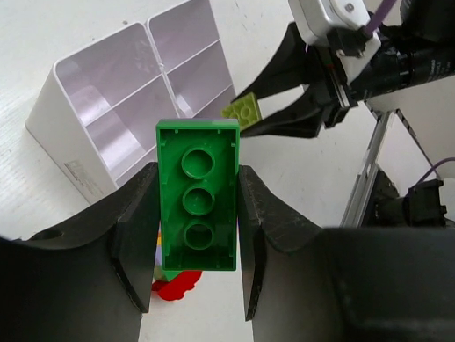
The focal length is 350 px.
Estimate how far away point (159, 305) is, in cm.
37.9
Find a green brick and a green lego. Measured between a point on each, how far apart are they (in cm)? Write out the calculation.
Green brick: pixel (198, 150), depth ≈ 13.5 cm
Green lego: pixel (245, 109), depth ≈ 35.6 cm
Offset across the image ≈ 5.1 cm
Depth offset = 35.6 − 13.5 = 22.1 cm
Total distance = √(offset across the image² + depth offset²) = √(5.1² + 22.1²) = 22.7 cm
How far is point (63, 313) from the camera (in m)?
0.058
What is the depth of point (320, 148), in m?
0.638
